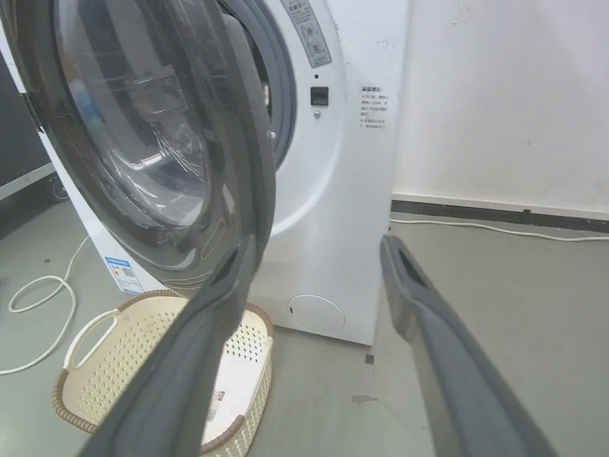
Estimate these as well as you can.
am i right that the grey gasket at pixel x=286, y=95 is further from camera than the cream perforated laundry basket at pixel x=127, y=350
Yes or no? No
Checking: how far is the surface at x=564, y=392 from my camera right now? ~0.527 meters
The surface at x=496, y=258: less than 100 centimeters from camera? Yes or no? Yes
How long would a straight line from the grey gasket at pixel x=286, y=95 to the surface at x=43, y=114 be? ~0.375 meters
